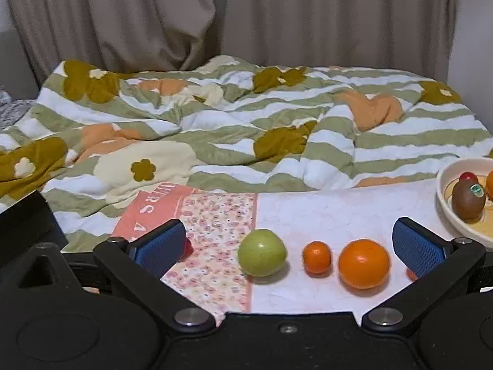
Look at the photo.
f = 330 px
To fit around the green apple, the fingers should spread 0.055 metres.
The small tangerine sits 0.354 metres from the camera.
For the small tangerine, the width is 0.033 metres.
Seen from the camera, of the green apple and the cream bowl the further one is the cream bowl.
